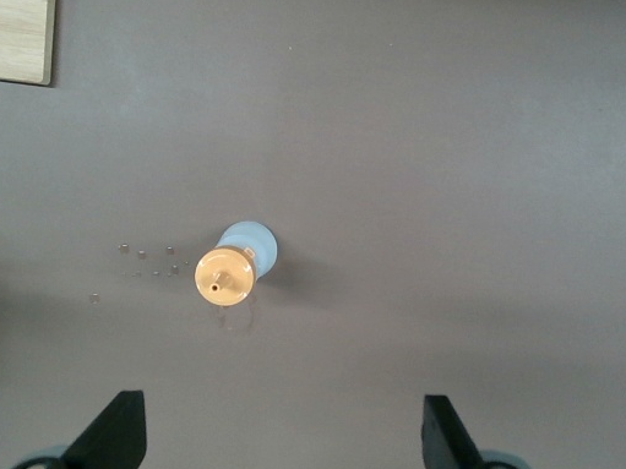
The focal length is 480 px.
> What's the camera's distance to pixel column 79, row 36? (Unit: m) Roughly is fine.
0.56
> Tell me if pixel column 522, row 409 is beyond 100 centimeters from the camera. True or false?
False
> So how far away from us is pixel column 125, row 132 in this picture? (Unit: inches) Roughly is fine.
23
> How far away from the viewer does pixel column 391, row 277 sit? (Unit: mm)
589
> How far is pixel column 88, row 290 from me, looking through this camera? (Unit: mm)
599
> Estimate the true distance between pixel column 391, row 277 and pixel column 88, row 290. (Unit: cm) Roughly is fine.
38
